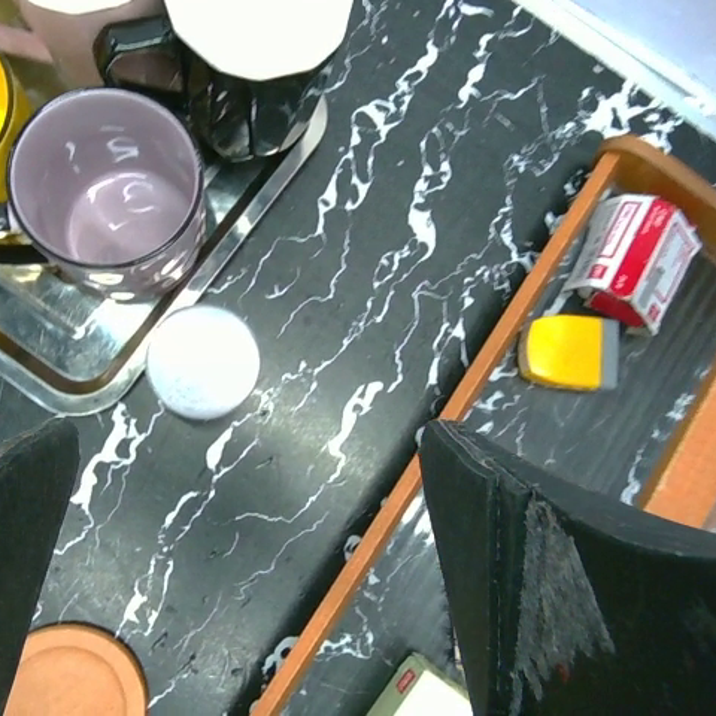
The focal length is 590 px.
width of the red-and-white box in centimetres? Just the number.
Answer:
6.3
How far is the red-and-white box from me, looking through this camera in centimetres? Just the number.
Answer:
34.4
